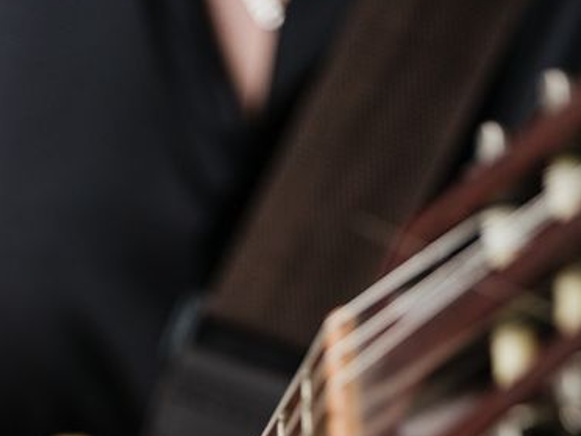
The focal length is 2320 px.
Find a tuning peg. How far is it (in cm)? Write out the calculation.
Location: (567, 163)
Edge pixels: (553, 69), (569, 218)
Apparent size = √((569 − 553)² + (218 − 69)²) = 150 px
Actual size ≈ 4.5 cm
Depth = focal length × actual size ÷ apparent size = 2320 × 4.5 ÷ 150 = 69.6 cm
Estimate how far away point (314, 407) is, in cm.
69.0
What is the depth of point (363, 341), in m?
0.693
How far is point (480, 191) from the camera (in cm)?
74.6
